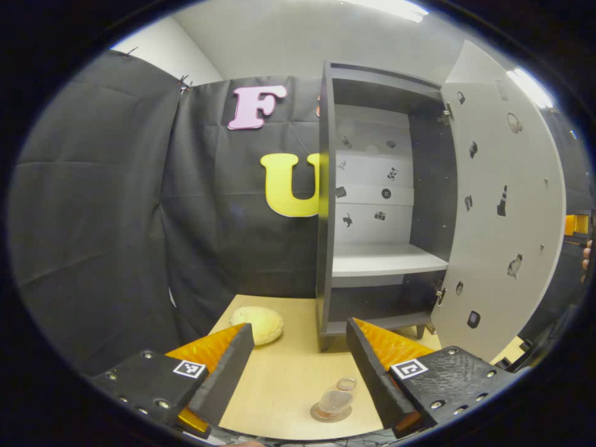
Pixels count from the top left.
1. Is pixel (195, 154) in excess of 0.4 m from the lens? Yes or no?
yes
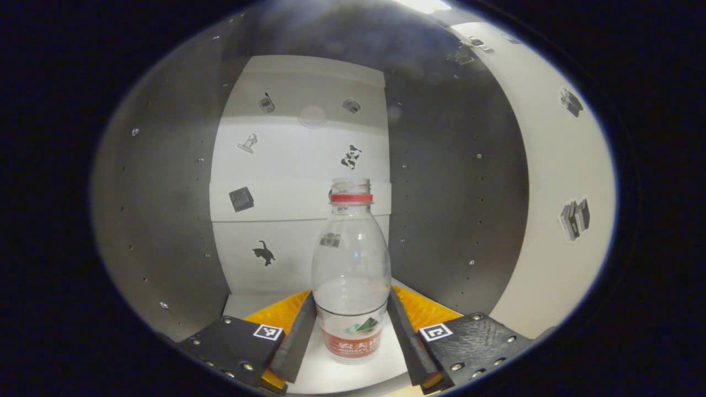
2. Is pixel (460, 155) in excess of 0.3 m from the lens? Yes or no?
no
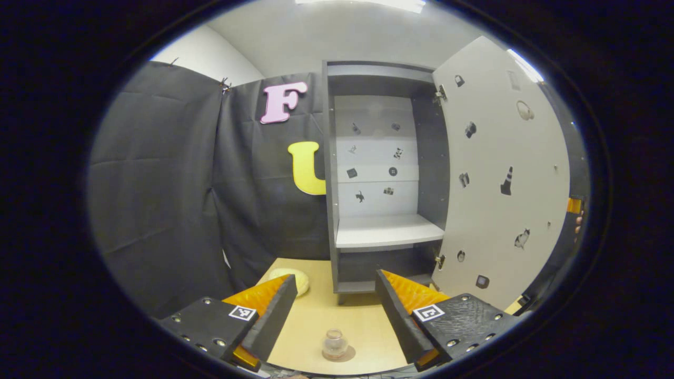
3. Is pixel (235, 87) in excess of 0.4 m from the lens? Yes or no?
yes
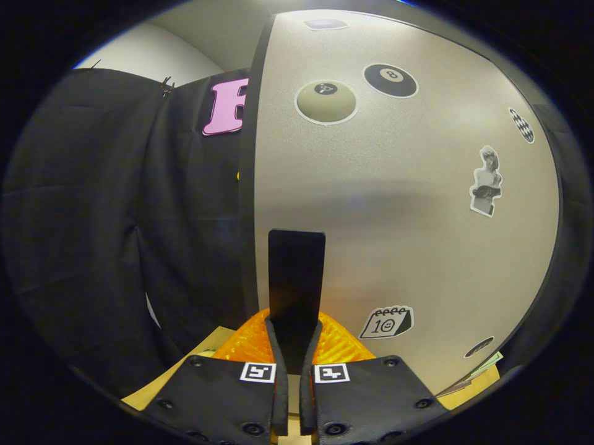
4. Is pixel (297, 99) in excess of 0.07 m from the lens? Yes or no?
yes
